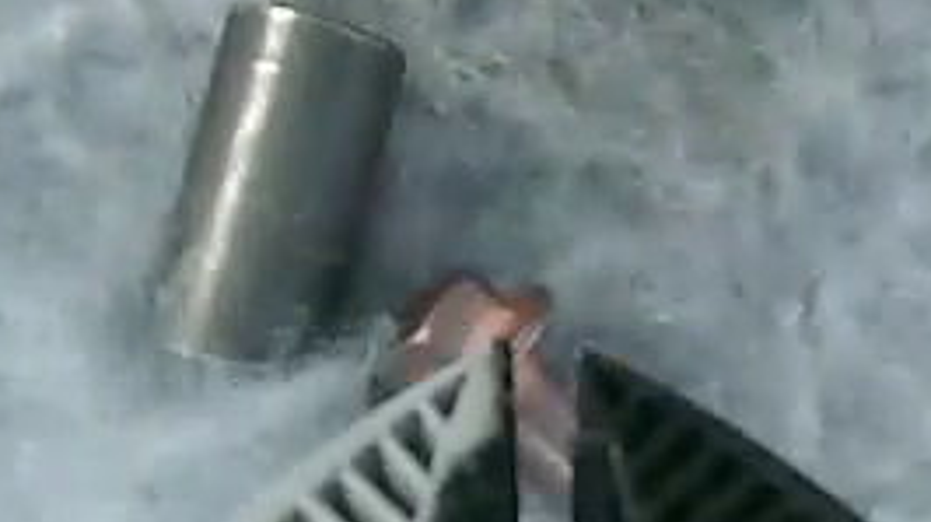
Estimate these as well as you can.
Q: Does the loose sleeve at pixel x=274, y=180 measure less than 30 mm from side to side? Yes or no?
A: yes
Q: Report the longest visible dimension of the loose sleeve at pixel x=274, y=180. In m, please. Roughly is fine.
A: 0.03 m
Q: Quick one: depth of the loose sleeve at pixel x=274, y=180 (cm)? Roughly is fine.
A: 14 cm
